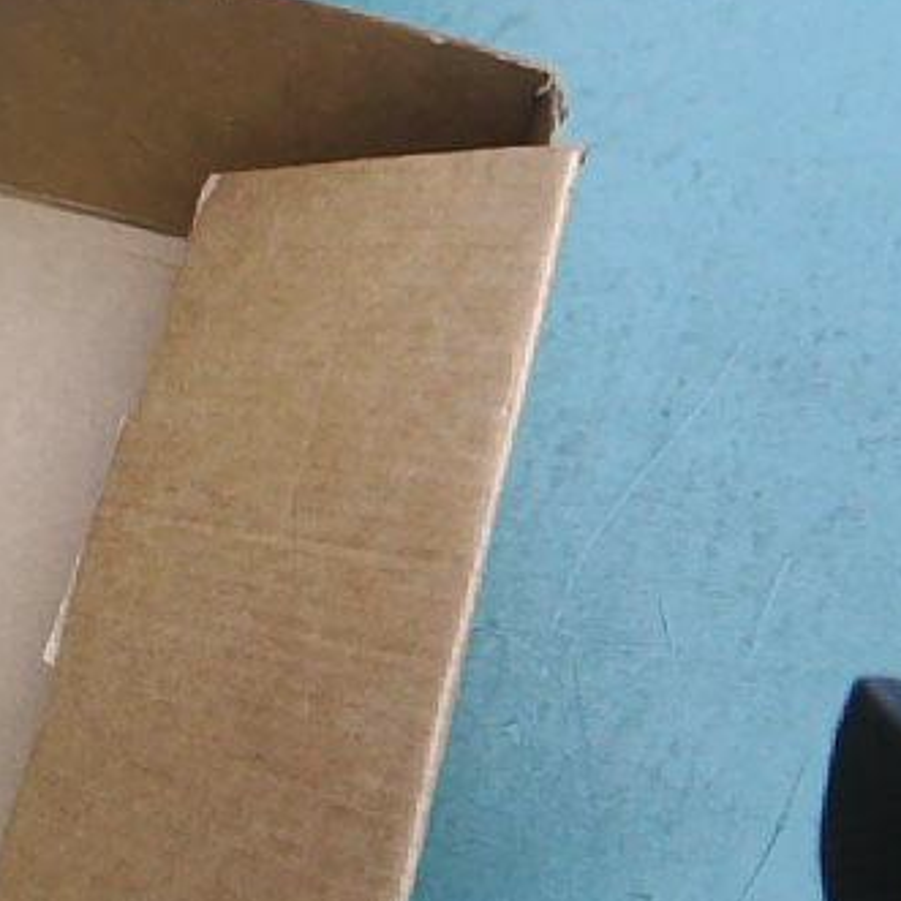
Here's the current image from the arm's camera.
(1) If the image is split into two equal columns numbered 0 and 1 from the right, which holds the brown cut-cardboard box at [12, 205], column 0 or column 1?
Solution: column 1
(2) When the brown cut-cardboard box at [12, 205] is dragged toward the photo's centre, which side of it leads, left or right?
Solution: right
